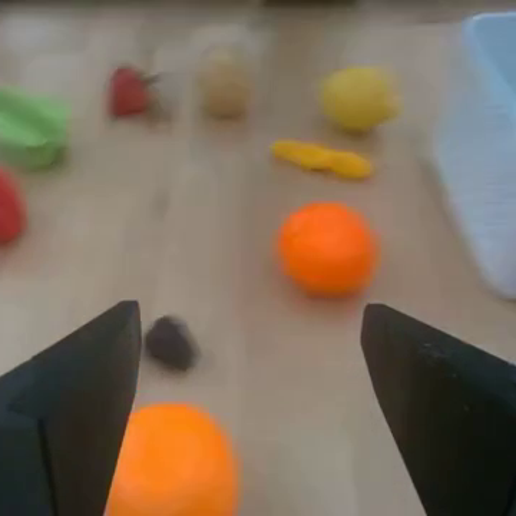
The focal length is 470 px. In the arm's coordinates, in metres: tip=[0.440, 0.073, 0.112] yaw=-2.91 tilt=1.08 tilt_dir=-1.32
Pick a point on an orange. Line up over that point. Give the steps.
Orange: at (171, 459)
Going straight down, the gripper lands at: (244, 480)
Gap right in the image ≈ -0.026 m
Gap up in the image ≈ -0.005 m (as if seen from straight overhead; perspective puts the point's pixel above the landing spot)
Image right, in the arm's axes = (cos(yaw), sin(yaw)) = (cos(-2.91), sin(-2.91)) = (-0.973, -0.230)
Image up, in the arm's axes = (-sin(yaw), cos(yaw)) = (0.230, -0.973)
Move = gap right × image right + gap up × image up = -0.026 × (-0.973, -0.230) + (-0.005) × (0.230, -0.973) = (0.024, 0.011) m
Target = tip + move = (0.440, 0.073) + (0.024, 0.011) = (0.464, 0.084) m
Length of the move = √(0.024² + 0.011²) = 0.026 m
Lined up to begin with (within 0.02 m)? 0.026 ≥ 0.02, so no
